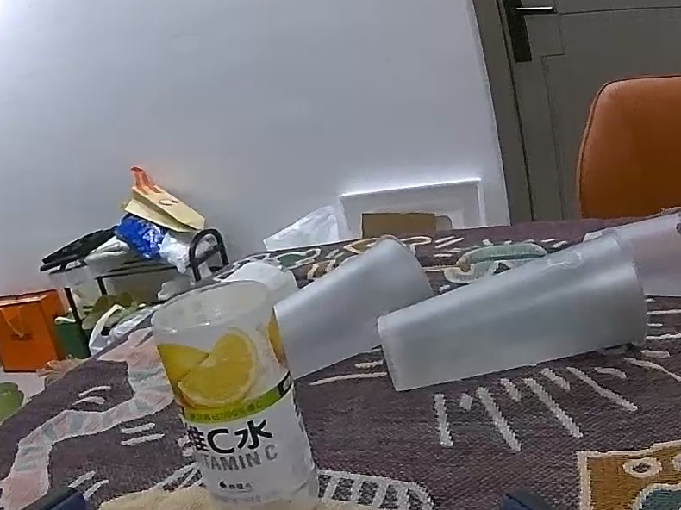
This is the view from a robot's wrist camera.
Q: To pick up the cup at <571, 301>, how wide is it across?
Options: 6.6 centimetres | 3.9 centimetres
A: 6.6 centimetres
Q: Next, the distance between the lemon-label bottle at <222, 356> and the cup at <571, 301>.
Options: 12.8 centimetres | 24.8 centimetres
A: 24.8 centimetres
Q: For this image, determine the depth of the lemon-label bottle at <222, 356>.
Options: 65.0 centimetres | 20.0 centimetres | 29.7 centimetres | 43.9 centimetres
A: 29.7 centimetres
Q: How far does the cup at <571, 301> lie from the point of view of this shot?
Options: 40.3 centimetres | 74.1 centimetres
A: 40.3 centimetres
